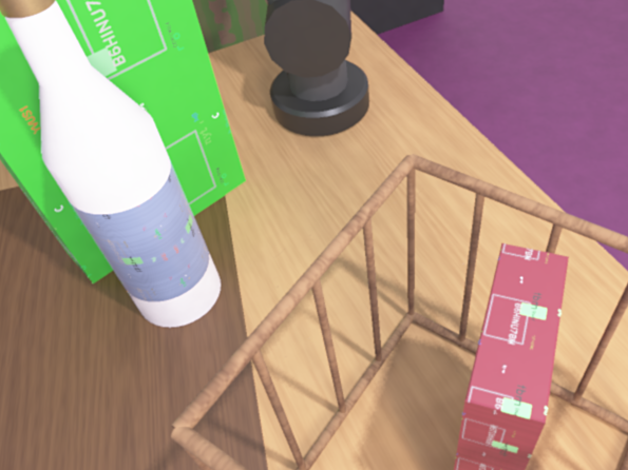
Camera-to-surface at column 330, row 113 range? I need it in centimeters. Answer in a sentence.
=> The surface at column 330, row 113 has a depth from the camera of 65.2 cm.
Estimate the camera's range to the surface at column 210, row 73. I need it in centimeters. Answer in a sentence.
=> From the viewpoint of this photo, the surface at column 210, row 73 is 53.8 cm away.
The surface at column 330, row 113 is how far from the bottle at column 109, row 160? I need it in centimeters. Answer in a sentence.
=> The estimated distance from the surface at column 330, row 113 to the bottle at column 109, row 160 is 31.2 cm.
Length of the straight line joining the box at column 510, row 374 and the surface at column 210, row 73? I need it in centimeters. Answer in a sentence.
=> From the box at column 510, row 374 to the surface at column 210, row 73 it is 38.9 cm.
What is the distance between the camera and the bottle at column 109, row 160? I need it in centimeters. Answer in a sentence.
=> The bottle at column 109, row 160 lies at roughly 39.2 cm from the camera.
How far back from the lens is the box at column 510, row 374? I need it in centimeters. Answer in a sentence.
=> The z-distance from the camera to the box at column 510, row 374 is 26.5 cm.
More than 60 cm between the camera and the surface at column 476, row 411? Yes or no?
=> No.
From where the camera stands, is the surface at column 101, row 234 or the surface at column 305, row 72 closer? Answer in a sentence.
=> In this photo, of the surface at column 101, row 234 and the surface at column 305, row 72, the one closer to the camera is the surface at column 101, row 234.
